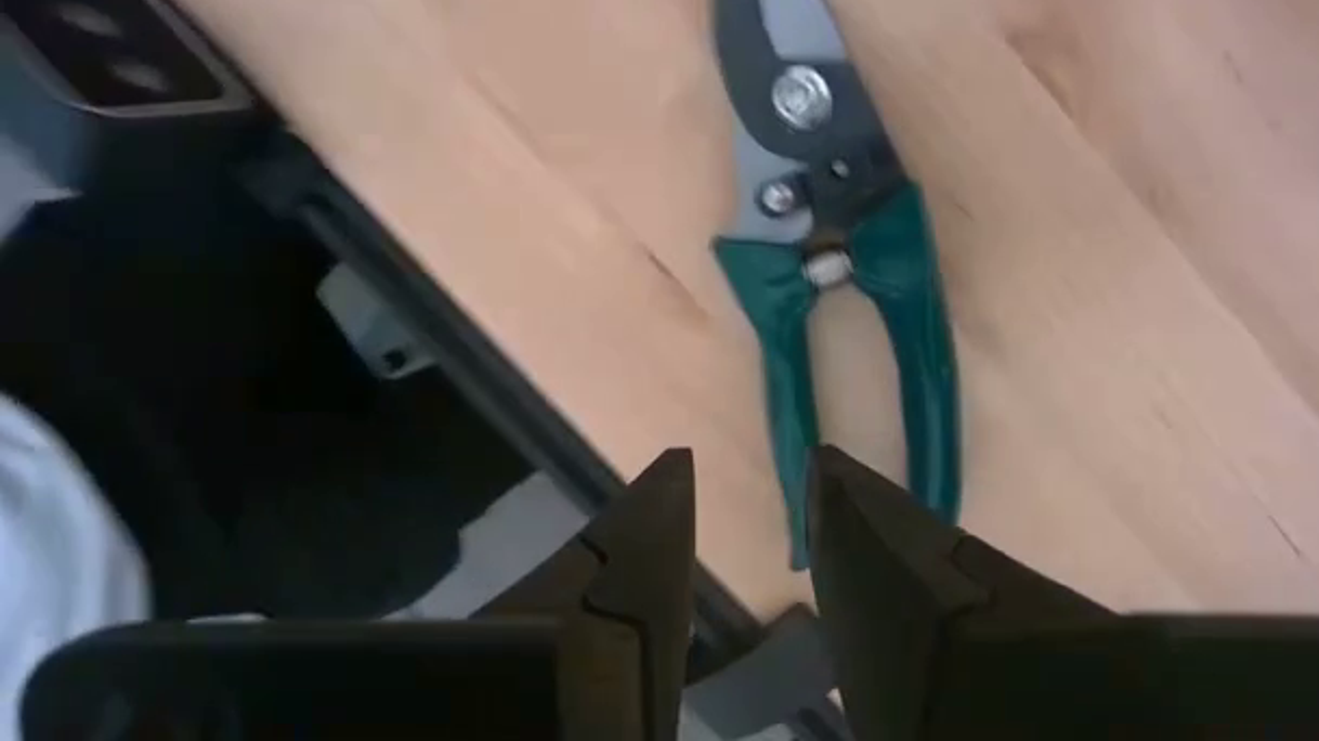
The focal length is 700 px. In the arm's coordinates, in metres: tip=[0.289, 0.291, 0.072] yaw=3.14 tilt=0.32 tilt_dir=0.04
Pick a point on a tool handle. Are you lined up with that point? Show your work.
Tool handle: at (897, 278)
Where the gripper would land: (827, 316)
Offset right in the image ≈ 0.017 m
Offset up in the image ≈ 0.014 m
Image right, in the arm's axes = (cos(yaw), sin(yaw)) = (cos(3.14), sin(3.14)) = (-1.000, 0.002)
Image up, in the arm's axes = (-sin(yaw), cos(yaw)) = (-0.002, -1.000)
Move = offset right × image right + offset up × image up = 0.017 × (-1.000, 0.002) + 0.014 × (-0.002, -1.000) = (-0.017, -0.014) m
Goal = tip + move = (0.289, 0.291) + (-0.017, -0.014) = (0.272, 0.277) m
Distance to move = √((-0.017)² + (-0.014)²) = 0.022 m
Lined up (within 0.02 m)? 0.022 ≥ 0.02, so no
